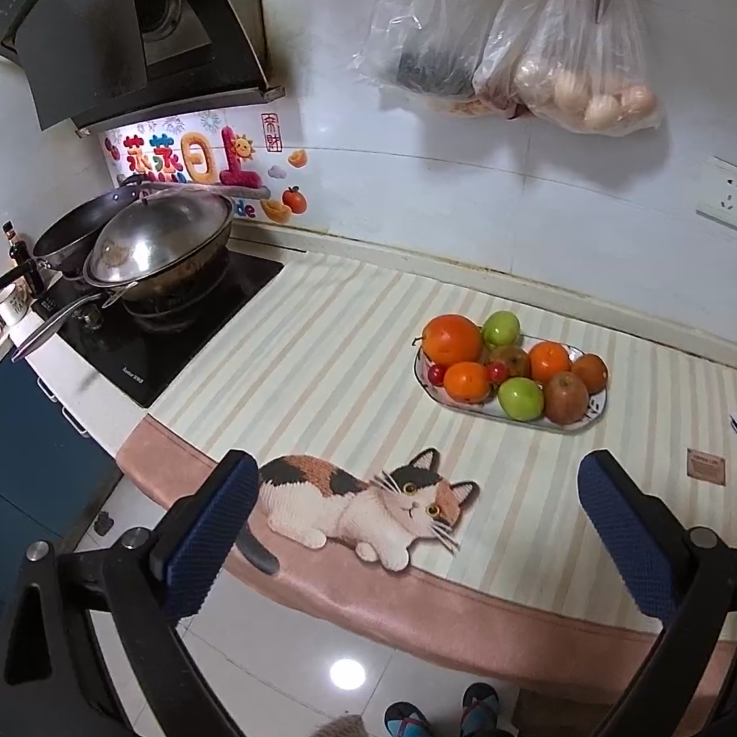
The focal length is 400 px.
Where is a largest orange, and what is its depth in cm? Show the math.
Pixel: (451, 340)
Edges: (422, 346), (480, 332)
Size in pixels = √((480 - 422)² + (346 - 332)²) = 60 px
Physical size ≈ 8.1 cm
Distance from the camera = focal length × physical size / size in pixels = 400 × 8.1 / 60 = 54.0 cm
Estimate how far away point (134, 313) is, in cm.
60.5
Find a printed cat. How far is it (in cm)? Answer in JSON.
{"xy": [310, 499], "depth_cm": 44.2}
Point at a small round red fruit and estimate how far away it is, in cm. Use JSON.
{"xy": [498, 372], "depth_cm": 49.0}
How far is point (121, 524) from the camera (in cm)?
105.1
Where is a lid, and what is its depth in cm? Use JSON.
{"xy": [164, 228], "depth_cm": 56.1}
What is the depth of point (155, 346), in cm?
61.7
